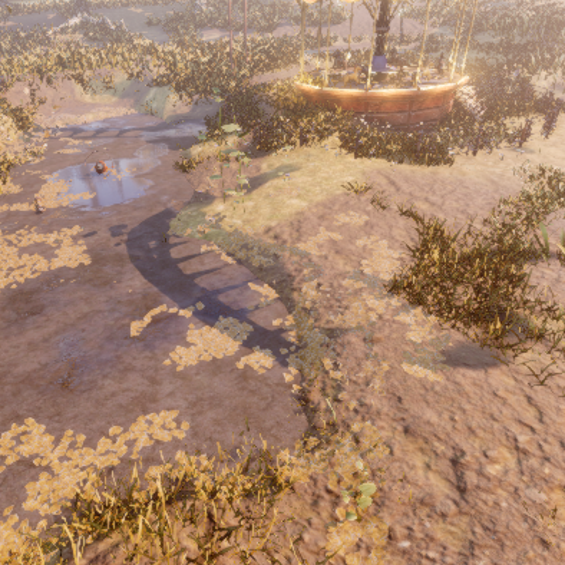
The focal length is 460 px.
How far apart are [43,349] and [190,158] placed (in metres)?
11.9

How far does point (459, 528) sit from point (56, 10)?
228 feet

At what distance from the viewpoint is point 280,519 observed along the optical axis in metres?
5.40

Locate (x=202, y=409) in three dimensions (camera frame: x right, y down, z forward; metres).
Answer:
(-1.27, 1.99, 7.01)

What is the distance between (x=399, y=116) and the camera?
20.6 metres

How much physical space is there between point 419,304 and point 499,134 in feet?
42.2

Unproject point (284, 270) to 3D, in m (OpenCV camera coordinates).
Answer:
(-0.01, -0.26, 10.18)

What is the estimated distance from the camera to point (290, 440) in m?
6.57

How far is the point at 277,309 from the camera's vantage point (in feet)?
30.8

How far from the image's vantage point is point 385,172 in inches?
590

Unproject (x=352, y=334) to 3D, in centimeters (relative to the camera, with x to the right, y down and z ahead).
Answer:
(115, 91, 803)

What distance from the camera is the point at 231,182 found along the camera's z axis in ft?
50.4

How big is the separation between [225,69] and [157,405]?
82.7 feet

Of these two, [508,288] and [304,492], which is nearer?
[304,492]

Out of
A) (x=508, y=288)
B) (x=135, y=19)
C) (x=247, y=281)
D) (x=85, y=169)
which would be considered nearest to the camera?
(x=508, y=288)

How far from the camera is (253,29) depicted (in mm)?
43272

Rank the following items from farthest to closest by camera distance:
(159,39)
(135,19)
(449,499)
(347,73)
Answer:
(135,19), (159,39), (347,73), (449,499)

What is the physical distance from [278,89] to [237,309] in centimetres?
1750

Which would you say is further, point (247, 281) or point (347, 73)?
point (347, 73)

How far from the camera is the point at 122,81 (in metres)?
28.2

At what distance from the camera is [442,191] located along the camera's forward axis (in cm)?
1365

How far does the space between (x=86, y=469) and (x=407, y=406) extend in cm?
454
